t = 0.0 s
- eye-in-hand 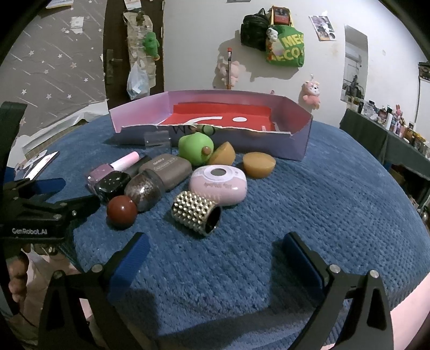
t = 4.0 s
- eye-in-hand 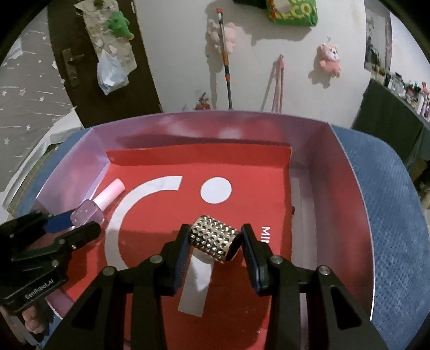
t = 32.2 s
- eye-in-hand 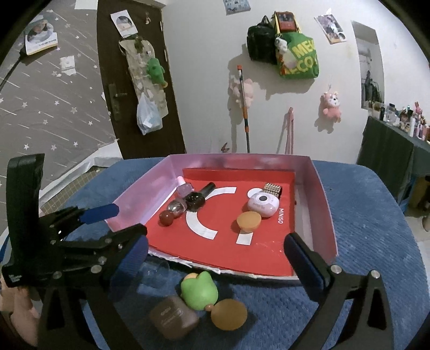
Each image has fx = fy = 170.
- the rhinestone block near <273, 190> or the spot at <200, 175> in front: the rhinestone block near <273, 190>
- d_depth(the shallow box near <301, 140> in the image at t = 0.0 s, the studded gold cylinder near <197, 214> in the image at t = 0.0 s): 8.0 cm
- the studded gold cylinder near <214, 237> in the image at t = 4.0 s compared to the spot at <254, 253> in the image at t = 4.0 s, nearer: the spot at <254, 253> in the image at t = 4.0 s
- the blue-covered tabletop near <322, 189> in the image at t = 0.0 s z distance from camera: 16.4 cm
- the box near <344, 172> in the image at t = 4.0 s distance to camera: 9.4 cm
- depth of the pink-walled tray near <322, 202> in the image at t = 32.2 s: 18.4 cm
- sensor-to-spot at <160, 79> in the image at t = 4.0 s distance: 117.6 cm
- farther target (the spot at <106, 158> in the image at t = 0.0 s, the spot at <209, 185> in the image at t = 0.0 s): the spot at <106, 158> in the image at t = 0.0 s
